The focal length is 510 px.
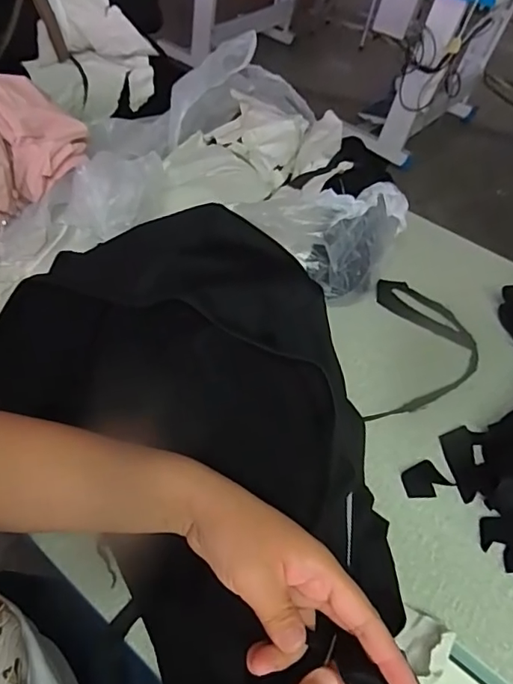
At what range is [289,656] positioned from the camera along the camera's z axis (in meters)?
0.294

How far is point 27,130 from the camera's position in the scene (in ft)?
2.149

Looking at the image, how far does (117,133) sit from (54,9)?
22.6 cm

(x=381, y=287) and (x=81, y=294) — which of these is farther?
(x=381, y=287)

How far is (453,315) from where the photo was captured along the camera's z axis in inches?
31.00

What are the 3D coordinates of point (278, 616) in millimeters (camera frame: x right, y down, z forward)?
(12, 166, 300)

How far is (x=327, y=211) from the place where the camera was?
63.1 centimetres

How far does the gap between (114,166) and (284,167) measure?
0.288 m

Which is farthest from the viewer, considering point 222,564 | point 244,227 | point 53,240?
point 53,240

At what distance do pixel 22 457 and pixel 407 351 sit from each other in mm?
539

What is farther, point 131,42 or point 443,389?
point 131,42

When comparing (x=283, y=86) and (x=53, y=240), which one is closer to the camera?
(x=53, y=240)

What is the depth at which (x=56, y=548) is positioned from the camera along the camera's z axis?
45.0cm

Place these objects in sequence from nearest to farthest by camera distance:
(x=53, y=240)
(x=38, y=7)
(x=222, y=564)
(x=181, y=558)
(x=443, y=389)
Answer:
1. (x=222, y=564)
2. (x=181, y=558)
3. (x=53, y=240)
4. (x=443, y=389)
5. (x=38, y=7)

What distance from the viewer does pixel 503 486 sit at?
0.556 meters

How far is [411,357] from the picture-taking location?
28.31 inches

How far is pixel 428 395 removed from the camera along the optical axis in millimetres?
674

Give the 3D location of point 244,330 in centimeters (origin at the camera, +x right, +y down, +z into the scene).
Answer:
(-1.2, -0.9, 41.8)

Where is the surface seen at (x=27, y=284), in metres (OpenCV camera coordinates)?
(-0.227, -0.057, 0.475)

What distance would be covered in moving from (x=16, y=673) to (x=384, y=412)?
0.491 meters

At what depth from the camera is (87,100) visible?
902 millimetres

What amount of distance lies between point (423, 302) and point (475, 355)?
10.7 cm

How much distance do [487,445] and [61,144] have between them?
65.4 centimetres
